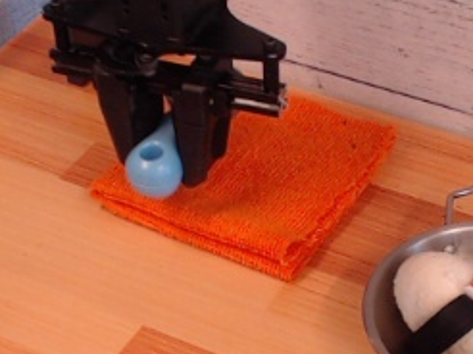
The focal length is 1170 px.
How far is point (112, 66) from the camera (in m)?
0.47
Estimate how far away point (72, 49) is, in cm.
48.1
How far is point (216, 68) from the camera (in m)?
0.46
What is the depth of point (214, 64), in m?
0.46
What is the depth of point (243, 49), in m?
0.45
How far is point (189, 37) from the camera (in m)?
0.45
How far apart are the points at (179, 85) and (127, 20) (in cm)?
3.4
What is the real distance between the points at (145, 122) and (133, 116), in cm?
1.2
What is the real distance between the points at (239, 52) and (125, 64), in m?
0.05
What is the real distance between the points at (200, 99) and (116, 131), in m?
0.05
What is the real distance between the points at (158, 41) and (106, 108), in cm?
4.3
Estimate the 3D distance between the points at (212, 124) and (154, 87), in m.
0.03
